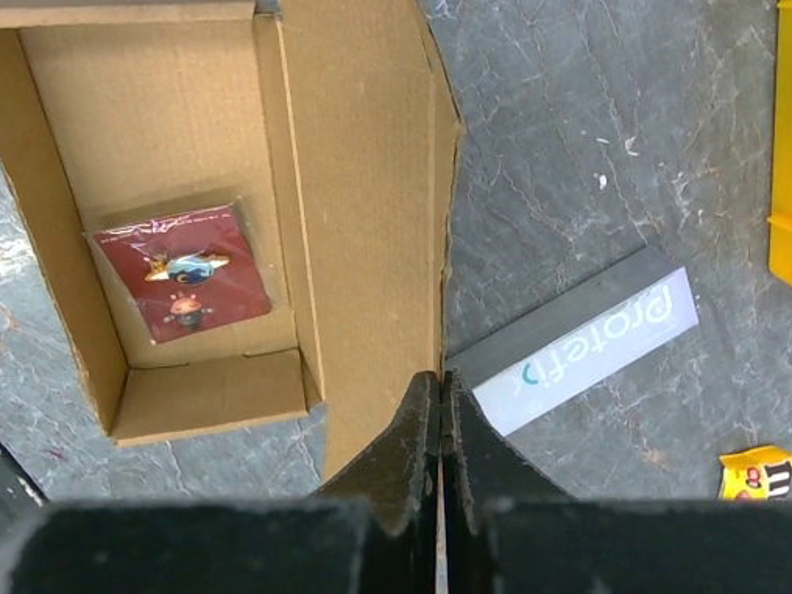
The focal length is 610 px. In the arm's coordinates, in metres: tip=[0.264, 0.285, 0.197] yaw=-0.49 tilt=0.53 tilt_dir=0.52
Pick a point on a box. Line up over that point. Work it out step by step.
Box: pixel (133, 106)
Spot straight below the gripper: (417, 349)
Offset right in the image ≈ -0.082 m
Offset up in the image ≈ 0.049 m
Image right, in the arm's axes = (cos(yaw), sin(yaw)) = (cos(-0.49), sin(-0.49)) = (0.882, -0.471)
Image up, in the arm's axes = (-sin(yaw), cos(yaw)) = (0.471, 0.882)
Move = offset right × image right + offset up × image up = -0.082 × (0.882, -0.471) + 0.049 × (0.471, 0.882) = (-0.049, 0.082) m
Target = tip + move = (0.264, 0.285) + (-0.049, 0.082) = (0.215, 0.367) m
Length of the move = √((-0.049)² + 0.082²) = 0.096 m
Lined up already (within 0.02 m)? 0.096 ≥ 0.02, so no
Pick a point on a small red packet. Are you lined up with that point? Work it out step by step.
Small red packet: pixel (186, 267)
Spot straight below the gripper: (417, 349)
Offset right in the image ≈ -0.072 m
Offset up in the image ≈ -0.024 m (measured in the arm's xy plane; from this camera angle, the point appears above the landing spot)
Image right, in the arm's axes = (cos(yaw), sin(yaw)) = (cos(-0.49), sin(-0.49)) = (0.882, -0.471)
Image up, in the arm's axes = (-sin(yaw), cos(yaw)) = (0.471, 0.882)
Move = offset right × image right + offset up × image up = -0.072 × (0.882, -0.471) + (-0.024) × (0.471, 0.882) = (-0.075, 0.013) m
Target = tip + move = (0.264, 0.285) + (-0.075, 0.013) = (0.189, 0.298) m
Length of the move = √((-0.075)² + 0.013²) = 0.076 m
Lined up (within 0.02 m)? 0.076 ≥ 0.02, so no
